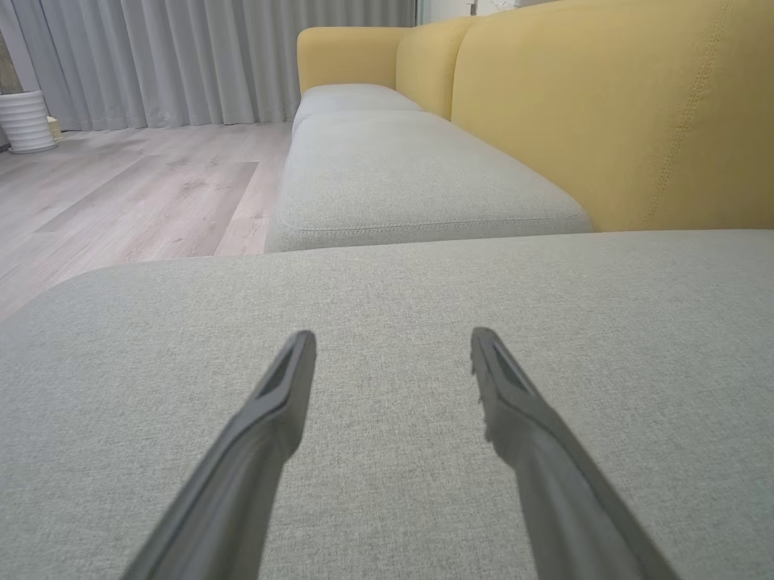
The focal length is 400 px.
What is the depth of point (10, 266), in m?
1.206
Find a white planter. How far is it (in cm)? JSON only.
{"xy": [22, 121], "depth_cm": 245.1}
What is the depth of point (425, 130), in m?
1.067
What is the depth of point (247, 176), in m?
2.016
